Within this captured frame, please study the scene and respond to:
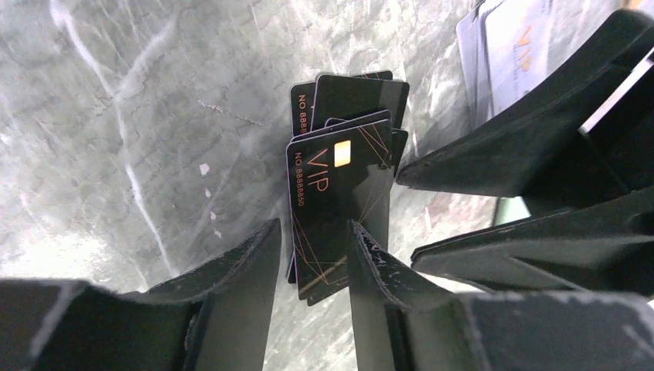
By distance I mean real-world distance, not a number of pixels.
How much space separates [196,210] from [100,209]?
3.1cm

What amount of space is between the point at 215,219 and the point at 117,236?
0.03 m

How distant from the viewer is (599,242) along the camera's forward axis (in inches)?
4.49

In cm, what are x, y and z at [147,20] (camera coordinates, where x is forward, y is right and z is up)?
(9.6, -5.2, 4.8)

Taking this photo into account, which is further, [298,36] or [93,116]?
[298,36]

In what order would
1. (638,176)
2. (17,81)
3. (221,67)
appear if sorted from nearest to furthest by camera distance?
(17,81)
(221,67)
(638,176)

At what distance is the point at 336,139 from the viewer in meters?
0.14

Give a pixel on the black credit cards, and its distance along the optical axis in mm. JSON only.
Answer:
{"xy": [335, 194], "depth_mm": 154}

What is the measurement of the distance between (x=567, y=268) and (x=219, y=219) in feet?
0.47

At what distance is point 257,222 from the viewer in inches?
5.77

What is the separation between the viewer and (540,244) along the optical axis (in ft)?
0.40

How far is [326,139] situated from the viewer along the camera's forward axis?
14.0 cm

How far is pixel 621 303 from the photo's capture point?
0.03 metres

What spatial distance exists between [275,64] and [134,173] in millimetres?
62

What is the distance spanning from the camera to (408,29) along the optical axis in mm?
151

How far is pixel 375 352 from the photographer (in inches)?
2.64

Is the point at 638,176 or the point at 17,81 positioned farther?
the point at 638,176

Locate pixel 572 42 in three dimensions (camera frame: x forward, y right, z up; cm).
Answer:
(23.9, 17.7, 10.2)
